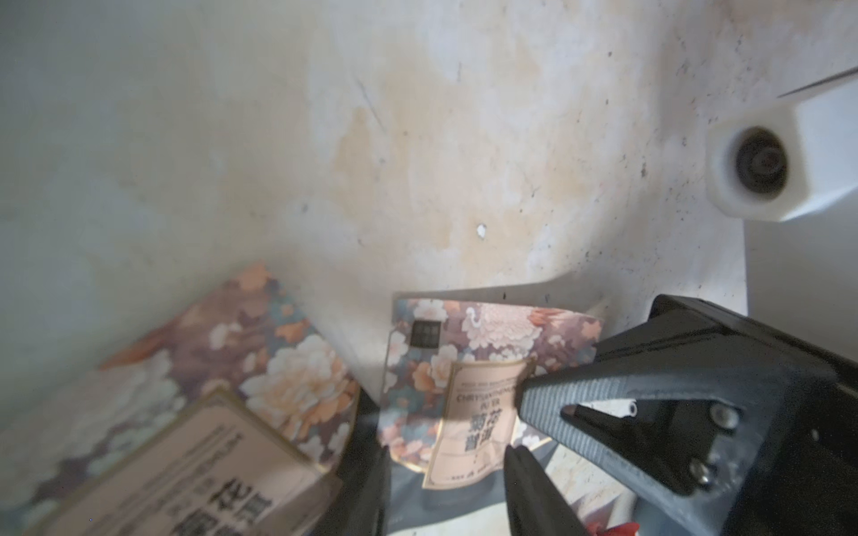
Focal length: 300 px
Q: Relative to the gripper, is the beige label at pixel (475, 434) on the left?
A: No
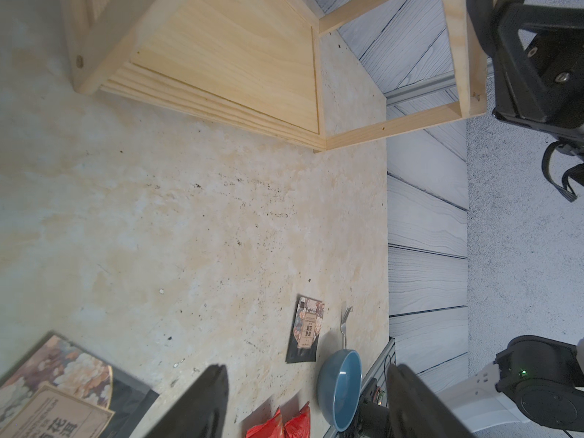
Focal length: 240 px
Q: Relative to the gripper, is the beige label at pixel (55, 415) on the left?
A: Yes
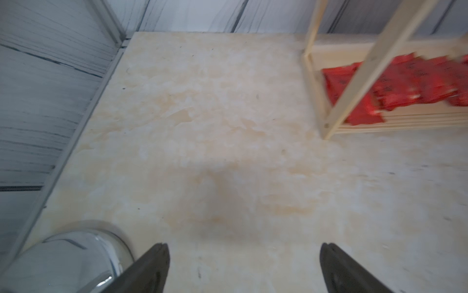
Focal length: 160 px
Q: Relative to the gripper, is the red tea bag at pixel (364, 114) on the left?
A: No
